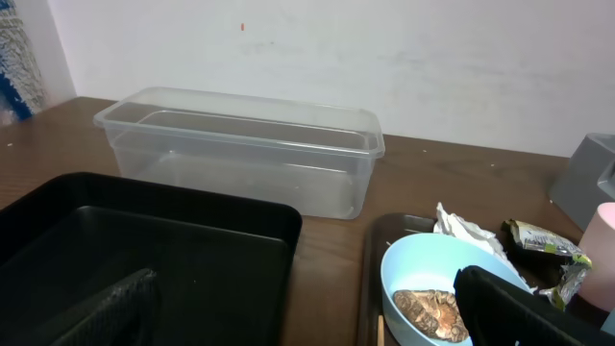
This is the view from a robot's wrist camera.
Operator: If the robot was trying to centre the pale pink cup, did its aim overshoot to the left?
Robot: Yes
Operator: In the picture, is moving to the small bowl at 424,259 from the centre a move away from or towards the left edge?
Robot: Away from
